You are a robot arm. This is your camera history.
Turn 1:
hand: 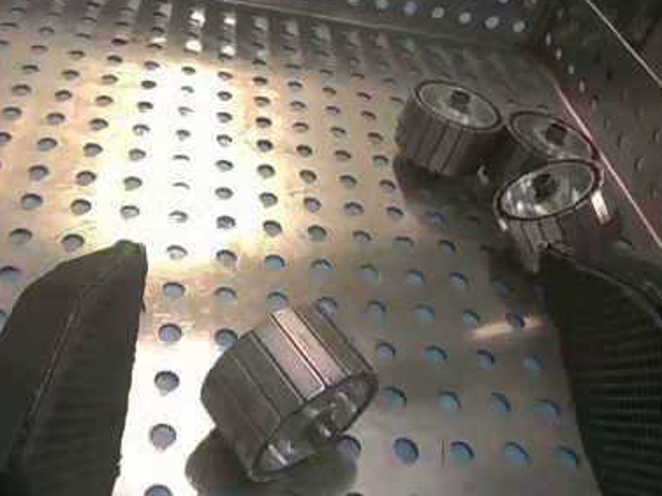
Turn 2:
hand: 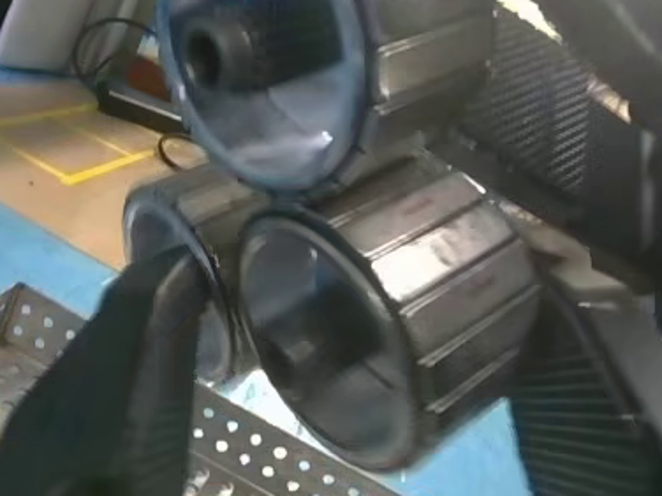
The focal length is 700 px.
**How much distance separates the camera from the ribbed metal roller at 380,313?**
7.4 centimetres

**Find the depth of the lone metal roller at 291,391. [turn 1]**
14.3 centimetres

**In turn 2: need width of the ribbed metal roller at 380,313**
3.7 centimetres

